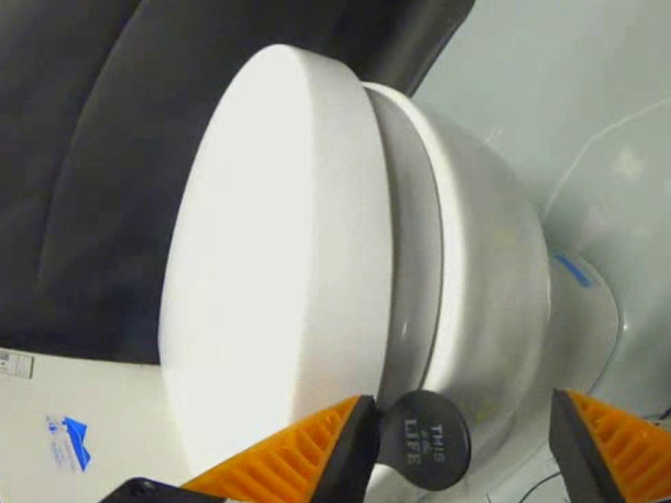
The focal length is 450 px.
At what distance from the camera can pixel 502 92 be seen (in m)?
0.643

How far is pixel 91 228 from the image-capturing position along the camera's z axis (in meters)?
0.799

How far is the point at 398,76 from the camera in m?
0.953

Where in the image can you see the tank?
(47,428)

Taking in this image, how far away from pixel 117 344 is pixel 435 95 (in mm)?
951

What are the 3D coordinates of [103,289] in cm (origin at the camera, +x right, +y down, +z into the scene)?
(-51.0, 10.0, 87.9)

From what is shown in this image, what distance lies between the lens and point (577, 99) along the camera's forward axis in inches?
19.93

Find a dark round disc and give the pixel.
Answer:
(421, 439)

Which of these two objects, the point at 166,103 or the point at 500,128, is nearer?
the point at 500,128

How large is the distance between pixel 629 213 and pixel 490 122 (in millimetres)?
318

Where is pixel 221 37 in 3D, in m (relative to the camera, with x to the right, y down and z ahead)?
(-0.234, -0.429, 0.719)

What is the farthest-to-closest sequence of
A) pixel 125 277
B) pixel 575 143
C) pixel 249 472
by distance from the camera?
1. pixel 125 277
2. pixel 575 143
3. pixel 249 472

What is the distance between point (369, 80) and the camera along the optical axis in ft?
3.040

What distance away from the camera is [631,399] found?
0.356 metres

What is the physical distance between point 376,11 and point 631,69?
1.952 ft

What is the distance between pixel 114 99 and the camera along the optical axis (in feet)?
2.264

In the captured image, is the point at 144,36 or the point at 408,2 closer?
the point at 144,36

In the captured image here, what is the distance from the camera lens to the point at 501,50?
0.672 metres

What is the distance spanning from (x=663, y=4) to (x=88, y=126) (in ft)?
3.067
